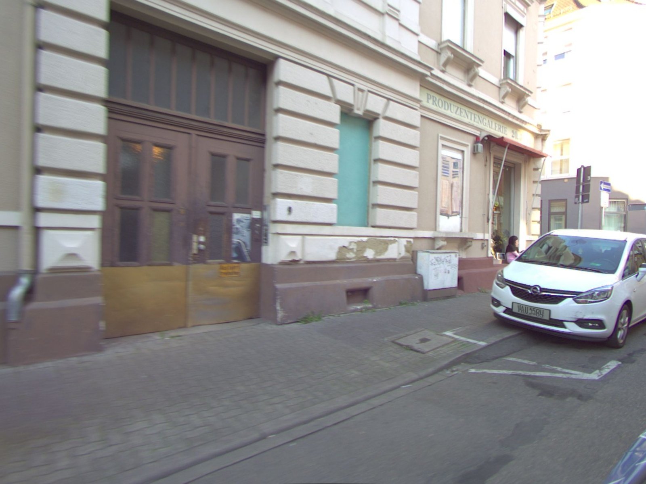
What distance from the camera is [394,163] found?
7.84 meters

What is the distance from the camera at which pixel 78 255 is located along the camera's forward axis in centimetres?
443

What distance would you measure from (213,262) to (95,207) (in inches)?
69.0

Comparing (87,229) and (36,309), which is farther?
(87,229)

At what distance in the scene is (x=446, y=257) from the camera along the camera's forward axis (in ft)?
28.3

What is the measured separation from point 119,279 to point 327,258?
3.14 metres

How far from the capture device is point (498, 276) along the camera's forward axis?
6475 millimetres

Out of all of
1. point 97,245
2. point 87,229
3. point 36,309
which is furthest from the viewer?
point 97,245

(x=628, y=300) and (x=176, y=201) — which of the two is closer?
(x=176, y=201)

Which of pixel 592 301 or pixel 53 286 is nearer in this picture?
pixel 53 286

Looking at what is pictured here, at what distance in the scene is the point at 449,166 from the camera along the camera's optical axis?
9.50 m

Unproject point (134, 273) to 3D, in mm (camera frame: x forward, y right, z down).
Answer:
(5133, -2384, 382)

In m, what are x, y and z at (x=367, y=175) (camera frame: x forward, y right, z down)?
(7.69, 0.87, -1.23)

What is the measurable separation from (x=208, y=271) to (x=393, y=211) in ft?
12.4

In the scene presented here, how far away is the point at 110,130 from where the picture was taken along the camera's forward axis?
487cm

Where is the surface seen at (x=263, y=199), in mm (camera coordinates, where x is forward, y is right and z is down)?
(6284, -927, -634)

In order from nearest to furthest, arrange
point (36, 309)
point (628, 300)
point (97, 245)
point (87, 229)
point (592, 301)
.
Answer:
point (36, 309) < point (87, 229) < point (97, 245) < point (592, 301) < point (628, 300)

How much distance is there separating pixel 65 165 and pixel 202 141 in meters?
1.81

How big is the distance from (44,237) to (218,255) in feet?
7.03

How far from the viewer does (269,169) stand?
20.4 ft

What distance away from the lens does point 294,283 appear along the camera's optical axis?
6.22 metres

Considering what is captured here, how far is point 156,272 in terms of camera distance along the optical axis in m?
5.34

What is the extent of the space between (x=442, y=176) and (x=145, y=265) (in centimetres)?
677
